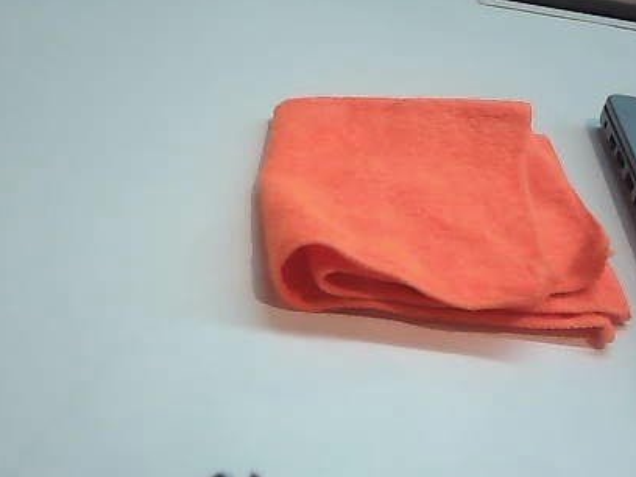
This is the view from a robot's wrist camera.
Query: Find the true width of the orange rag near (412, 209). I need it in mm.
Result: Probably around 161 millimetres.
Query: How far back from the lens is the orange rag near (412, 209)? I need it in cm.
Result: That's 33.3 centimetres.
